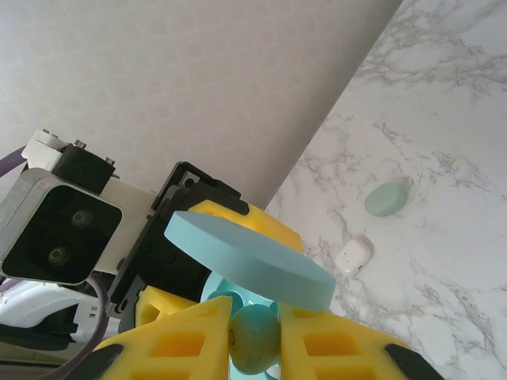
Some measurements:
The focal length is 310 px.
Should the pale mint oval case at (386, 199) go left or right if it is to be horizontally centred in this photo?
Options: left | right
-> left
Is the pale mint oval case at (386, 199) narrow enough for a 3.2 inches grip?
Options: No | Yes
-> Yes
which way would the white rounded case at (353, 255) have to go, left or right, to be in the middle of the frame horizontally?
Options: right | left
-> left
